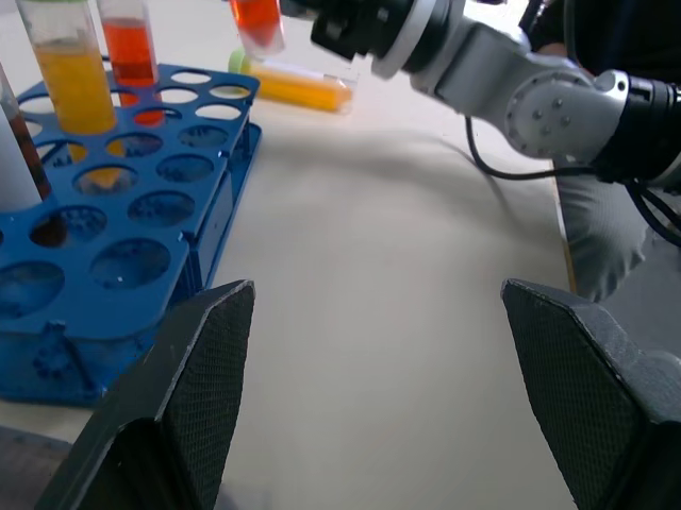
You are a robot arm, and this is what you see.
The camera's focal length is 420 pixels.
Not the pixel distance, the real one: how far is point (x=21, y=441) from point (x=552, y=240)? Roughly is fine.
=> ~30 centimetres
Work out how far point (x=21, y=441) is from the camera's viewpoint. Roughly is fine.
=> ~14 centimetres
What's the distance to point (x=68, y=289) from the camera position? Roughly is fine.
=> ~14 centimetres
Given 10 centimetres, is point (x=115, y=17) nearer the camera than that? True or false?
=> false
